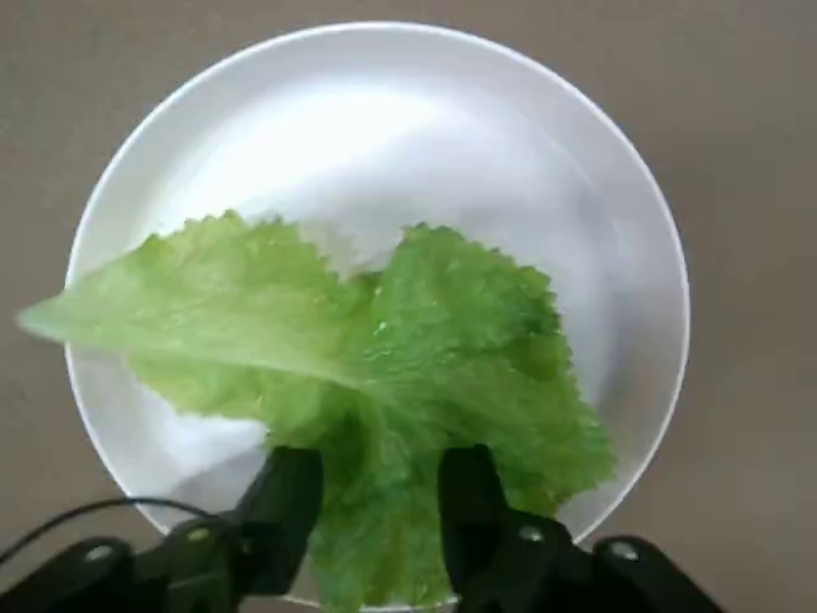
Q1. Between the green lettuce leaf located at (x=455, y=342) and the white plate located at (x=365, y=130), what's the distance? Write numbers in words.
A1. seven centimetres

